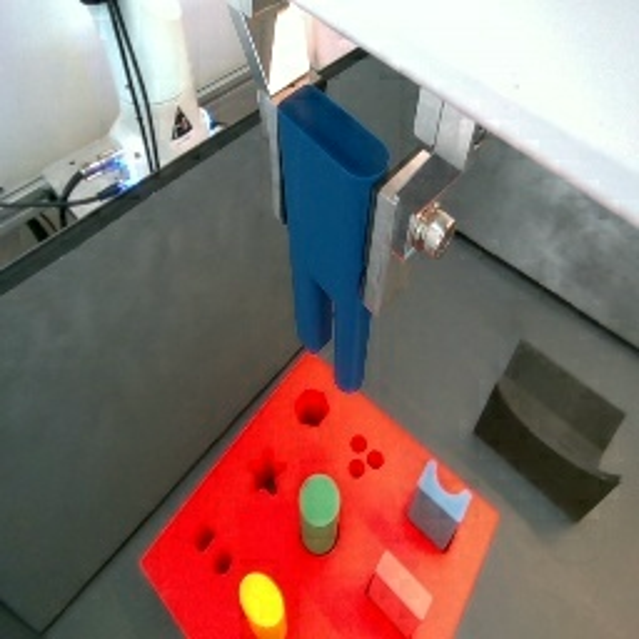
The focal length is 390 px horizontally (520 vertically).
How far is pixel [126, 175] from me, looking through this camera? Approximately 0.630 m.
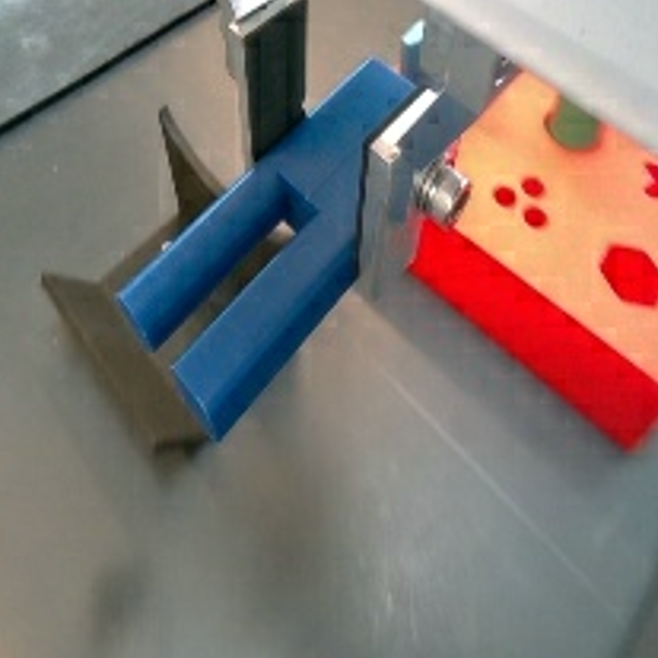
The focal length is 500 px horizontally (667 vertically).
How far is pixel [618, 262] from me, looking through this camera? Approximately 0.299 m.
